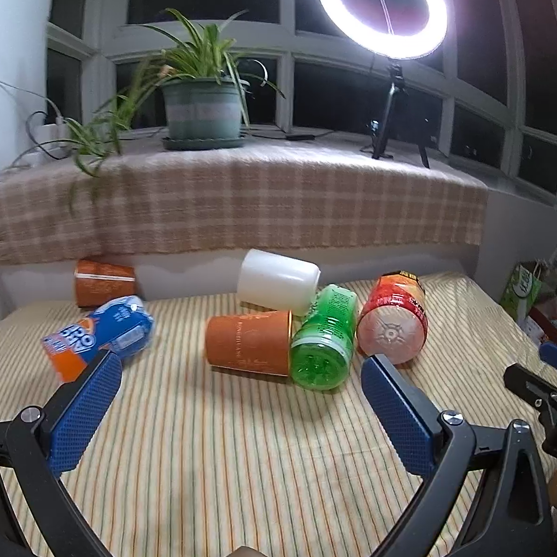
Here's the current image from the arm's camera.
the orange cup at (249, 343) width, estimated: 6 cm
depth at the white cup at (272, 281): 35 cm
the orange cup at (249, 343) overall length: 8 cm
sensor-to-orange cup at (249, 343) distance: 27 cm
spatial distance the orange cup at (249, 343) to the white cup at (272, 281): 11 cm
